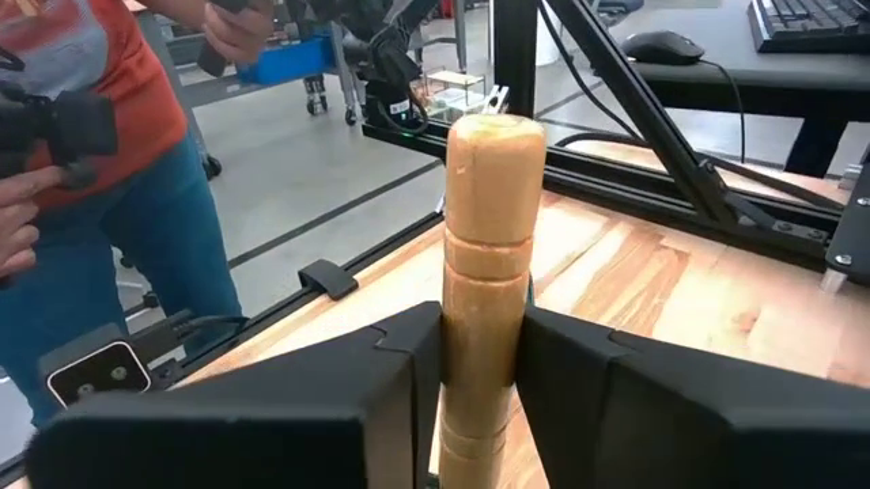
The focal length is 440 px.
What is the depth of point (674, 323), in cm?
31.5
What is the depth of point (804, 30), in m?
0.627
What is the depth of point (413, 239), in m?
0.439
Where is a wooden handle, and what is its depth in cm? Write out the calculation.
Pixel: (492, 245)
Opposite edges: (441, 300), (524, 303)
Span in the image = √((524 − 441)² + (303 − 300)²) = 83 px
Real span ≈ 1.7 cm
Depth = focal length × real span ÷ span in the image = 440 × 1.7 ÷ 83 = 9.0 cm
